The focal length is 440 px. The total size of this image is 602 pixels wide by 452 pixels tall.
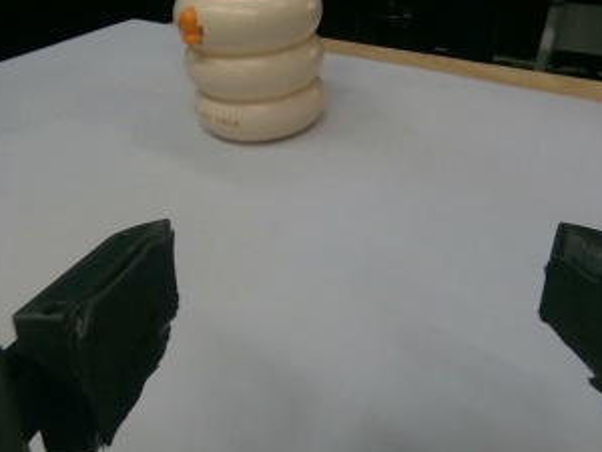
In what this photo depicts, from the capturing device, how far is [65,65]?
49.9cm

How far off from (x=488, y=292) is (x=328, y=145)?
0.161 meters

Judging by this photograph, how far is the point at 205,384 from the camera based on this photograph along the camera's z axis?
17.8cm

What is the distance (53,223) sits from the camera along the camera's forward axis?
0.880ft

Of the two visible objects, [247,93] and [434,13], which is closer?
[247,93]

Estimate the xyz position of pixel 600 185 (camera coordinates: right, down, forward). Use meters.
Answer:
(0.181, -0.024, 0.256)

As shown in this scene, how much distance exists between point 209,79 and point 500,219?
0.675 ft

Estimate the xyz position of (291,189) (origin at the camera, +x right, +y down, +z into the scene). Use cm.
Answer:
(-0.5, -2.3, 27.7)

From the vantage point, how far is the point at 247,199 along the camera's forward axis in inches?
10.74

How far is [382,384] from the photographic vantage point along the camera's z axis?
0.171 m

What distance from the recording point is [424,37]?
5.849ft

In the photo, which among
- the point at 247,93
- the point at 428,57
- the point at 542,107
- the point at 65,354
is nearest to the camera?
the point at 65,354

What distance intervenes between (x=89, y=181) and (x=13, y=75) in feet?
0.925

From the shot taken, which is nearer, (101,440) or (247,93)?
(101,440)

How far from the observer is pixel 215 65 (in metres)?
0.288

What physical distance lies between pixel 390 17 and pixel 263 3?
1612mm

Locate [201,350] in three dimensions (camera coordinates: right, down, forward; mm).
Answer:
(-43, 54, 190)

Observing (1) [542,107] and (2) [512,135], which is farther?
(1) [542,107]

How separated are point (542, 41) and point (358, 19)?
64.2 cm

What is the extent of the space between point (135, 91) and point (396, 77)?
250 millimetres

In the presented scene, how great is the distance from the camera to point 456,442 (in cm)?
15.2

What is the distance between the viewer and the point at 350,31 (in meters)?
1.569

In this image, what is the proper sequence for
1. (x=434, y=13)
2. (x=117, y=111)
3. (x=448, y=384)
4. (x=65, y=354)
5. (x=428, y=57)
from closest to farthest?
(x=65, y=354), (x=448, y=384), (x=117, y=111), (x=428, y=57), (x=434, y=13)
